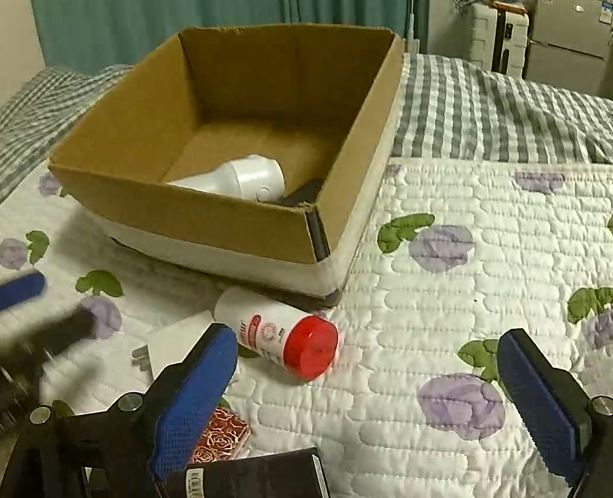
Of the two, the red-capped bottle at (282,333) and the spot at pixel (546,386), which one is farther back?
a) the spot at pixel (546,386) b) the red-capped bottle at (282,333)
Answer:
b
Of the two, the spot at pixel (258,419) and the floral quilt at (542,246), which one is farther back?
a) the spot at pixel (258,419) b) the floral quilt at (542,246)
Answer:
b
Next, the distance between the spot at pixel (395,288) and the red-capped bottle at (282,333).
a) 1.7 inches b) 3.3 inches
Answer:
b
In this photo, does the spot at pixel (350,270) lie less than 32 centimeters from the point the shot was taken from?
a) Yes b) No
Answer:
a
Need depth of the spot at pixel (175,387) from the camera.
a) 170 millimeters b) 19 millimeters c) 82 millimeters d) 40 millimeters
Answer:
c
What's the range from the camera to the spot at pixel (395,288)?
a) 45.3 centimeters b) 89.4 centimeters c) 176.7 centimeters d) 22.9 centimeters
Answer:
d
